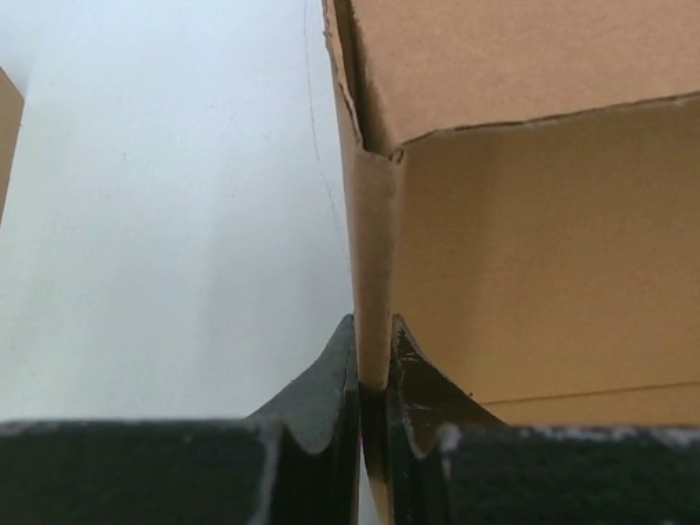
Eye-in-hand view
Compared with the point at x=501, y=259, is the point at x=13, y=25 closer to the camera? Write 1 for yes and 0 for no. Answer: 0
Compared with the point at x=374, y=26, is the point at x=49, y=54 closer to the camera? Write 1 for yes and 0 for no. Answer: 0
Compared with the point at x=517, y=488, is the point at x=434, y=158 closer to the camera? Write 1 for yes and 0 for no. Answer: 0
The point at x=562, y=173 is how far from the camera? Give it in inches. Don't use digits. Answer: Six inches.
